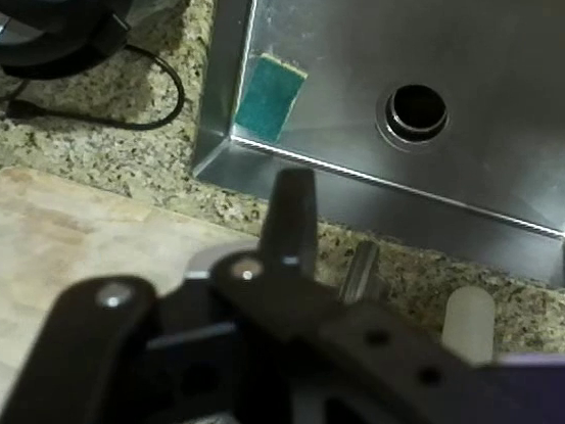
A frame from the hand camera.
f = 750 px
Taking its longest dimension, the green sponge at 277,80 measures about 12 cm.
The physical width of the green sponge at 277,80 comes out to 7 cm.
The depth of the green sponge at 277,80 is 104 cm.
